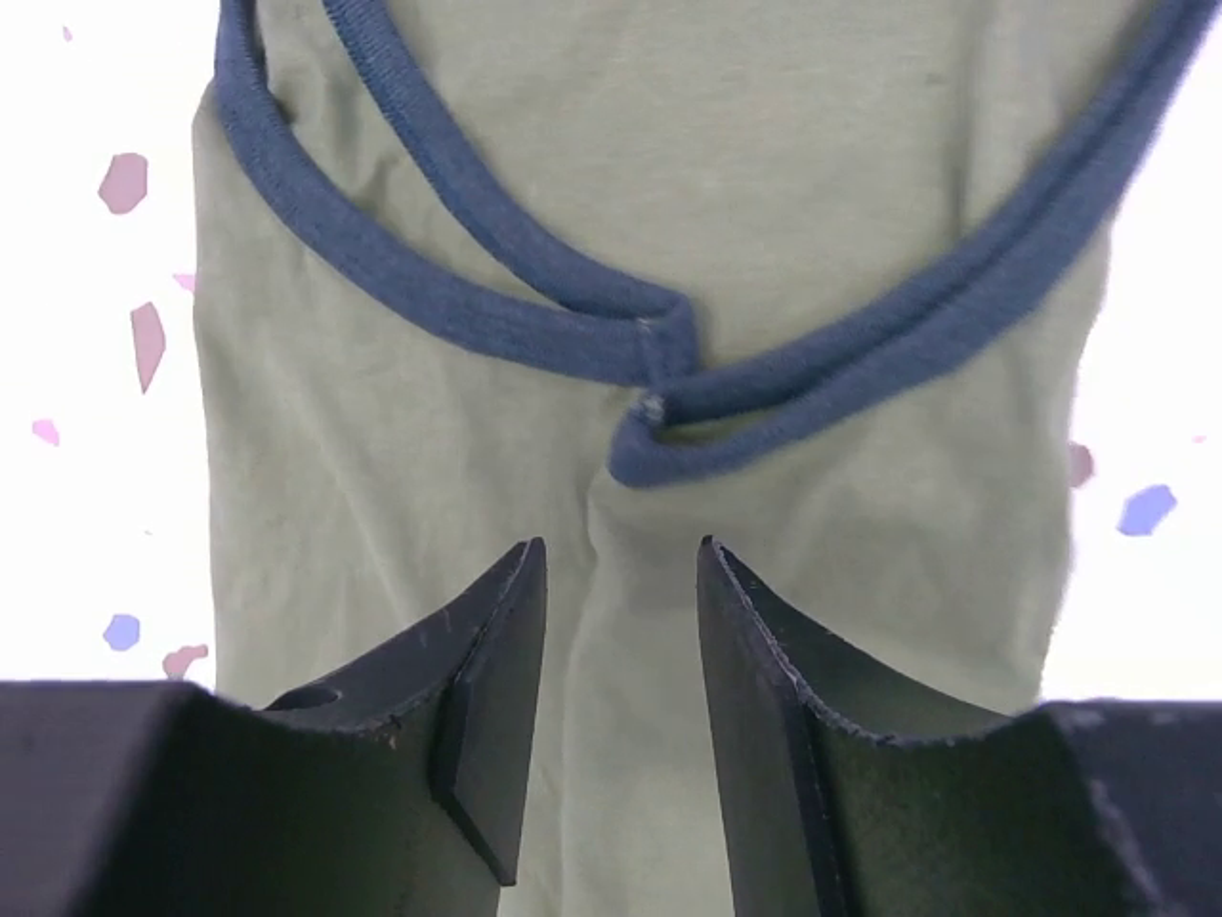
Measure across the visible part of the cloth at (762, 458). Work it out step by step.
Physical size: about 22.9 cm
Endpoints: (210, 458), (1066, 458)
Size in pixels = 1066 - 210 = 856 px
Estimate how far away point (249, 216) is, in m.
0.202
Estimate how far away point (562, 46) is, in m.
0.182
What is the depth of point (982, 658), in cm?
18.8
